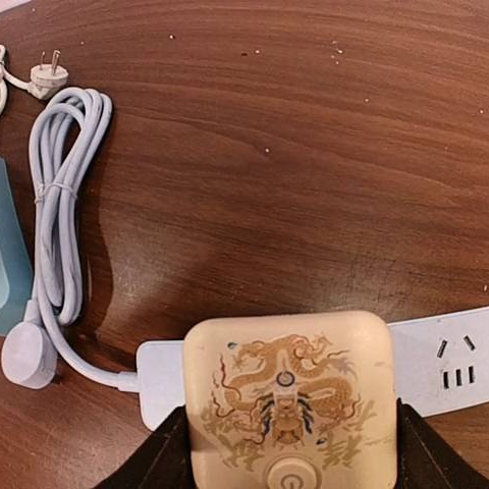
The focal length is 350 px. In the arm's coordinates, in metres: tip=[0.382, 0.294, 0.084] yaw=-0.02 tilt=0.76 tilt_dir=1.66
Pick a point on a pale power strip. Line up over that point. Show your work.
Pale power strip: at (455, 362)
Where the gripper would land: (291, 427)
Offset right in the picture: about 0.069 m
Offset up in the picture: about 0.014 m
Picture right, in the arm's axes = (cos(yaw), sin(yaw)) = (cos(-0.02), sin(-0.02)) = (1.000, -0.020)
Picture up, in the arm's axes = (-sin(yaw), cos(yaw)) = (0.020, 1.000)
Move = offset right * picture right + offset up * picture up = 0.069 * (1.000, -0.020) + 0.014 * (0.020, 1.000) = (0.069, 0.013) m
New position = tip + move = (0.382, 0.294) + (0.069, 0.013) = (0.451, 0.307) m
Distance to move = sqrt(0.069^2 + 0.013^2) = 0.070 m
Already lined up (within 0.02 m)? 0.070 >= 0.02, so no
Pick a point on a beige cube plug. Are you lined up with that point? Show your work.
Beige cube plug: at (289, 392)
Where the gripper would land: (291, 427)
Offset right in the picture: about 0.002 m
Offset up in the picture: about 0.012 m
Picture right, in the arm's axes = (cos(yaw), sin(yaw)) = (cos(-0.02), sin(-0.02)) = (1.000, -0.020)
Picture up, in the arm's axes = (-sin(yaw), cos(yaw)) = (0.020, 1.000)
Move = offset right * picture right + offset up * picture up = 0.002 * (1.000, -0.020) + 0.012 * (0.020, 1.000) = (0.002, 0.012) m
New position = tip + move = (0.382, 0.294) + (0.002, 0.012) = (0.384, 0.306) m
Distance to move = sqrt(0.002^2 + 0.012^2) = 0.012 m
Lined up (within 0.02 m)? 0.012 < 0.02, so yes
